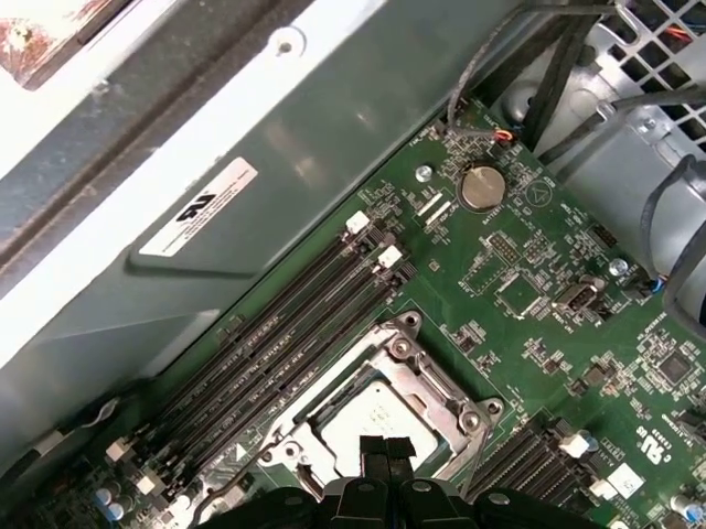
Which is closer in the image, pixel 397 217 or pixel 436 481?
pixel 436 481

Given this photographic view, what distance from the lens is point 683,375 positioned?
7.87 inches

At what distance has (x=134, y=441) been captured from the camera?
19.5cm

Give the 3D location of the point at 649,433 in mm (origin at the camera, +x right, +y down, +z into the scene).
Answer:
(138, 76, 200)

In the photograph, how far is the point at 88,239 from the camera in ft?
0.20

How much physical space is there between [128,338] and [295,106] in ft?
0.34

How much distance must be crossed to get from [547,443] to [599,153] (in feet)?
0.47

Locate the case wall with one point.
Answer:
[222, 165]

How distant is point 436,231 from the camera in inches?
8.10

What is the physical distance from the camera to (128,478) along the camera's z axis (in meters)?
0.21

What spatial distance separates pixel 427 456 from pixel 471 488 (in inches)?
1.03

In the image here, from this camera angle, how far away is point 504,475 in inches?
7.81

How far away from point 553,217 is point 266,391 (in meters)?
0.16

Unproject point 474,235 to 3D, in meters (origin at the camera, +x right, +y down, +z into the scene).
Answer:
(0.057, -0.017, 0.205)

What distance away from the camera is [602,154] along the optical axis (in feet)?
0.72

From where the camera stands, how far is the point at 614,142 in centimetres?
21.8

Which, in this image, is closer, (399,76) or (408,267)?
(399,76)
